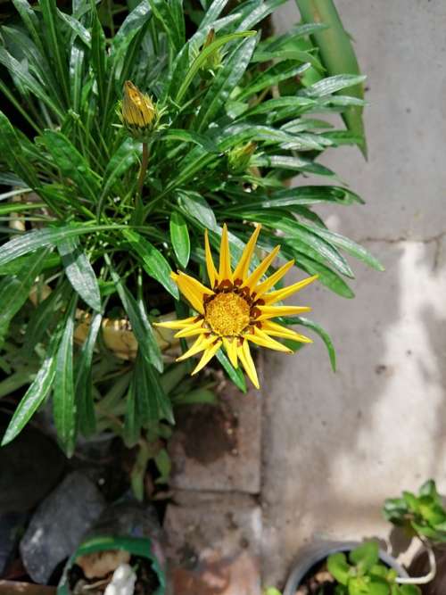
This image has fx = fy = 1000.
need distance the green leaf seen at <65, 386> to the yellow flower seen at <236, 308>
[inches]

5.2 inches

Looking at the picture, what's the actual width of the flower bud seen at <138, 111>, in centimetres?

1.9 centimetres

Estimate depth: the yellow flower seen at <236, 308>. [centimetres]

53.2 centimetres

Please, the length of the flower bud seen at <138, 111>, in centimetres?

3.1 centimetres

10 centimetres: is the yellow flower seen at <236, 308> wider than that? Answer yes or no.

No

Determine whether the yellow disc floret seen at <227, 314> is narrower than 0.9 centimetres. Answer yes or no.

No

